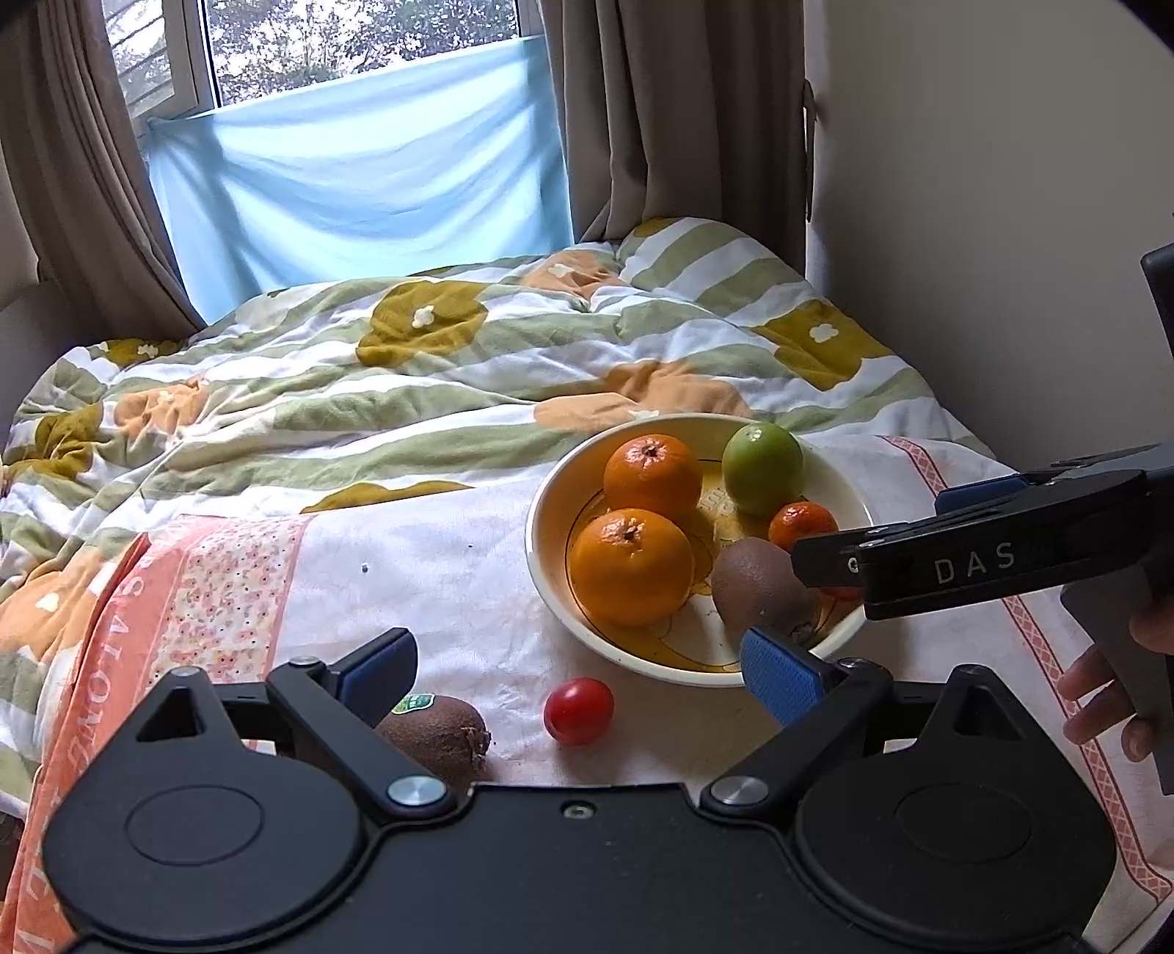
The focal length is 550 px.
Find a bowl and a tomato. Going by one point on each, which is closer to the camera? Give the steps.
Bowl: pixel (687, 647), depth ~ 27.2 cm
Tomato: pixel (577, 713), depth ~ 23.2 cm
Compare the depths: 23.2 < 27.2
Closer: tomato
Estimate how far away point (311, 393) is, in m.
0.858
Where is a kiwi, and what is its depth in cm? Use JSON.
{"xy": [756, 584], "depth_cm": 25.1}
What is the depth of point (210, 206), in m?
1.113
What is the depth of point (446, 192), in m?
1.265
